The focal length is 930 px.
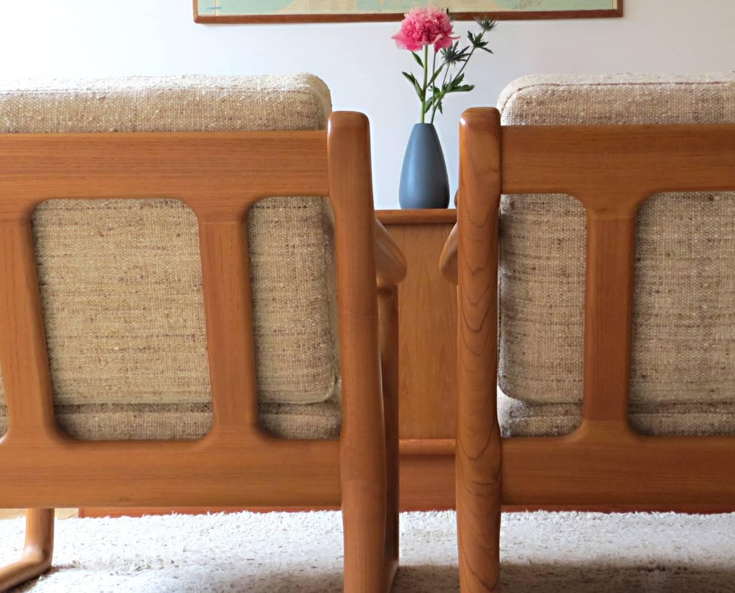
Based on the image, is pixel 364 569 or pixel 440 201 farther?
pixel 440 201

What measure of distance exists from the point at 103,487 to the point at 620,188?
730mm

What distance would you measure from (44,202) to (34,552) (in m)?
0.72

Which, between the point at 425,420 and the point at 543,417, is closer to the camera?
the point at 543,417

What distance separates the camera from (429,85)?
8.05ft

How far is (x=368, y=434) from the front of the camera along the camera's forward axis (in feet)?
3.78

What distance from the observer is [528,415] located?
1.17 meters

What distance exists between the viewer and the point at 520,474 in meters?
1.16

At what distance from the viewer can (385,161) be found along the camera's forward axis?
2.57 meters

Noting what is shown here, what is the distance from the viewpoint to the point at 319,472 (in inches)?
45.9

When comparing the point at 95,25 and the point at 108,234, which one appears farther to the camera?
the point at 95,25

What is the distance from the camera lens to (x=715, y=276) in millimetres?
1086

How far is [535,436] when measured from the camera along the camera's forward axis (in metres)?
1.17

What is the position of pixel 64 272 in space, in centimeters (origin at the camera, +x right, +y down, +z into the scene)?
(-37, -3, 115)

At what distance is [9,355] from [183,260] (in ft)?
0.81

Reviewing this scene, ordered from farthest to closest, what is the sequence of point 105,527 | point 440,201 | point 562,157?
point 440,201
point 105,527
point 562,157

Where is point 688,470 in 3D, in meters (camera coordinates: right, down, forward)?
(0.39, 0.21, 1.13)

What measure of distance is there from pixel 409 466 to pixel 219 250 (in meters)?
1.08

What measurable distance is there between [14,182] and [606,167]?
69cm

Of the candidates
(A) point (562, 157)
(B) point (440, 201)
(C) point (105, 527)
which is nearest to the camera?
(A) point (562, 157)

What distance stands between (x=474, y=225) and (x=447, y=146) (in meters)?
1.49

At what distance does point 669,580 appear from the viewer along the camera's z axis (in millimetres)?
1445

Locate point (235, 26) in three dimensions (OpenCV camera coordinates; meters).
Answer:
(-0.37, -0.77, 2.62)
